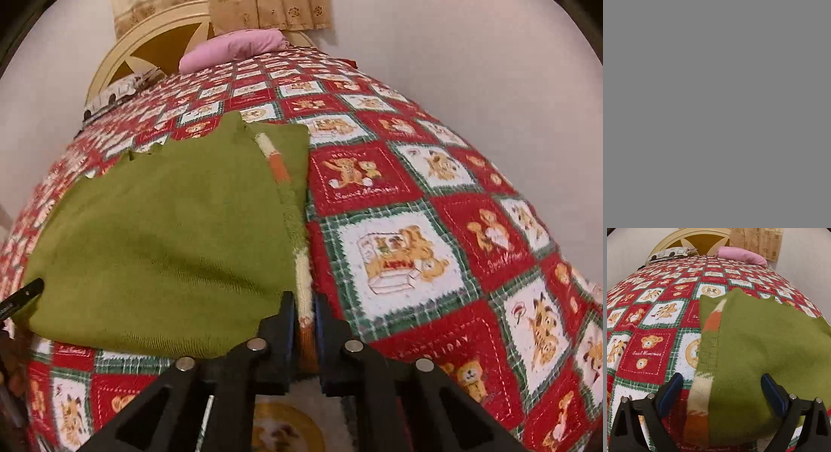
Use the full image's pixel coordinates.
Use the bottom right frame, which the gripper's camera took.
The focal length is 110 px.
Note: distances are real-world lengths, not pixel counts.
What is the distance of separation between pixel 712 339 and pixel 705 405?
7.1cm

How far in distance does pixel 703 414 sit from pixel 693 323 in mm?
137

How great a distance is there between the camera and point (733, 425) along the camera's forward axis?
6.7 centimetres

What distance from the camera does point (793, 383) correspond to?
0.095 metres

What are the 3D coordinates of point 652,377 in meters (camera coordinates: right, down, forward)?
(-0.080, 0.043, 0.102)

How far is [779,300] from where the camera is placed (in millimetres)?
290

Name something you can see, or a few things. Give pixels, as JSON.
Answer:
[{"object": "headboard", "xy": [696, 240]}]

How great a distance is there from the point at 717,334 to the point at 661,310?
148 mm

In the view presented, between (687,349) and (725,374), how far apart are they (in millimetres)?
66

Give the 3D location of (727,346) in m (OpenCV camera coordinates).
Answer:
(0.009, 0.007, 0.113)

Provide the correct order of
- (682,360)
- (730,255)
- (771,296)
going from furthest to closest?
(730,255) > (771,296) > (682,360)

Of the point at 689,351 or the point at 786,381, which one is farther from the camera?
the point at 689,351

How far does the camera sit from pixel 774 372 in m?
0.103

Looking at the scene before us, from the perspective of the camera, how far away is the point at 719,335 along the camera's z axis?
122mm

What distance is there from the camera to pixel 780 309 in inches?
8.64

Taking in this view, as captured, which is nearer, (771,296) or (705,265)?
(771,296)

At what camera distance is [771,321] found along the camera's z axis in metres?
0.167

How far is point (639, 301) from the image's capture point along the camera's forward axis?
218 millimetres
